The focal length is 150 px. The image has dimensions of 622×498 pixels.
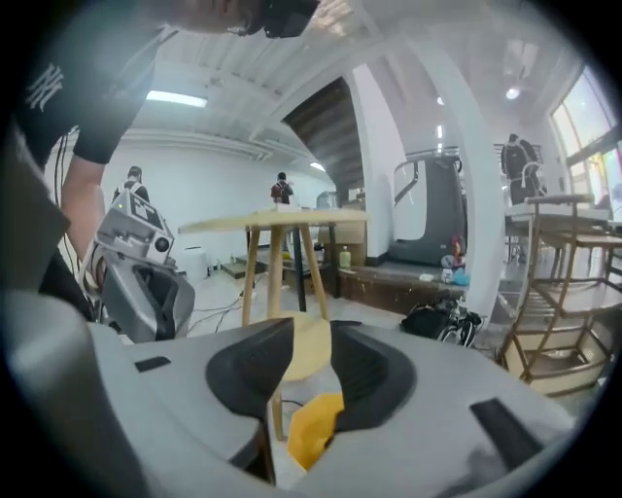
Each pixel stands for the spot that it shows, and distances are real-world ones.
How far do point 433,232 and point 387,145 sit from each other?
147.2 centimetres

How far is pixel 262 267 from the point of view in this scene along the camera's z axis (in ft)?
8.27

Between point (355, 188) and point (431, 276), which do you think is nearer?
point (431, 276)

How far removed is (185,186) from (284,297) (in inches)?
112.86

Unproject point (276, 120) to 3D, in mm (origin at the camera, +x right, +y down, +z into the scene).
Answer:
(-587, -2250, 2093)

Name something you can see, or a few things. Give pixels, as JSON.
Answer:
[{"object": "low round wooden stool", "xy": [305, 355]}]

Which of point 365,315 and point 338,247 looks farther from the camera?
point 338,247

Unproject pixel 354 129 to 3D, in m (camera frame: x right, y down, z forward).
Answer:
(0.748, -1.984, 2.043)

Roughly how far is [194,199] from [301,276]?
2.84 metres

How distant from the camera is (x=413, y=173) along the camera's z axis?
1173mm

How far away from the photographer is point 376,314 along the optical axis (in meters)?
1.06

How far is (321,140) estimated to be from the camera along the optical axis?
2468 mm

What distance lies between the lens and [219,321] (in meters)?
1.06

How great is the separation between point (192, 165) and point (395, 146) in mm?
3933

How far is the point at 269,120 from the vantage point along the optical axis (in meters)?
2.06

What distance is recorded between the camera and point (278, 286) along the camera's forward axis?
13.42 inches

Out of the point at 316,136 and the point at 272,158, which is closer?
the point at 316,136

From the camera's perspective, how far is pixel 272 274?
34.1 cm
